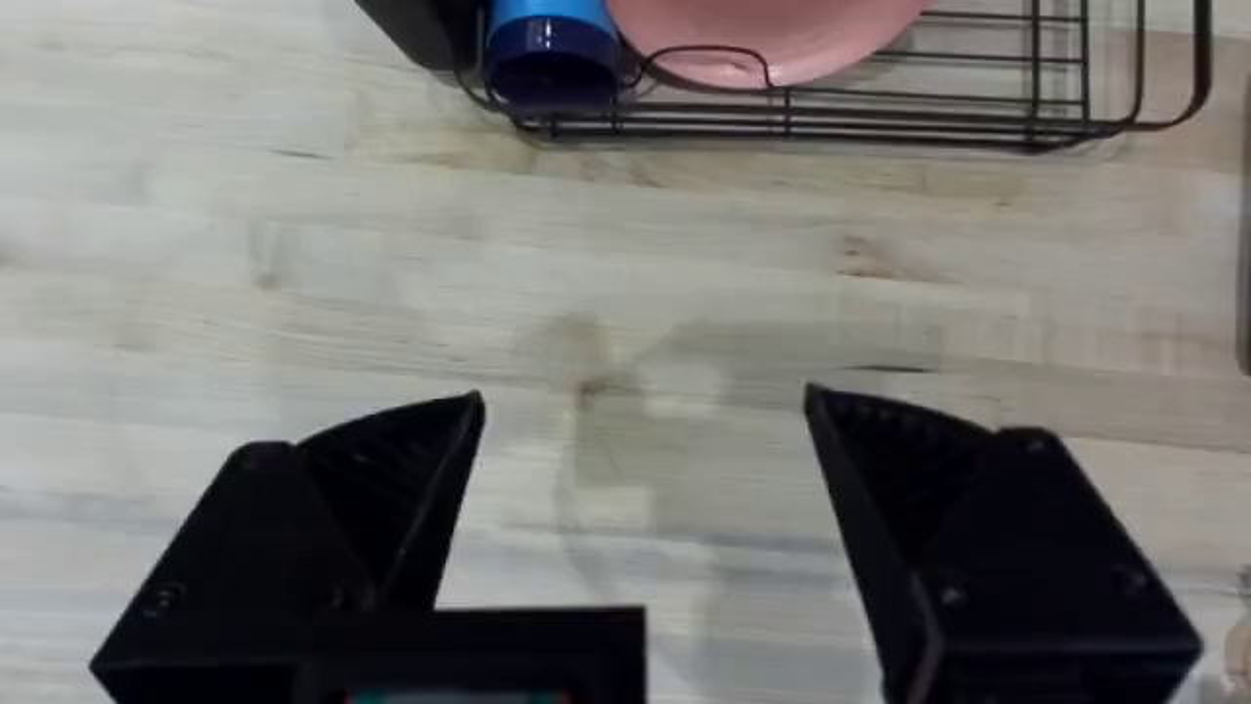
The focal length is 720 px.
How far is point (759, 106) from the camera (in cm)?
45.9
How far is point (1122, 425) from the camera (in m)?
0.449
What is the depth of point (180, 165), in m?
0.463
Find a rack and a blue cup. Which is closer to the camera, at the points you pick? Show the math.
Rack: at (1009, 94), depth ≈ 45.9 cm
Blue cup: at (554, 47), depth ≈ 36.9 cm
Compare the depths: 36.9 < 45.9
Closer to the camera: blue cup
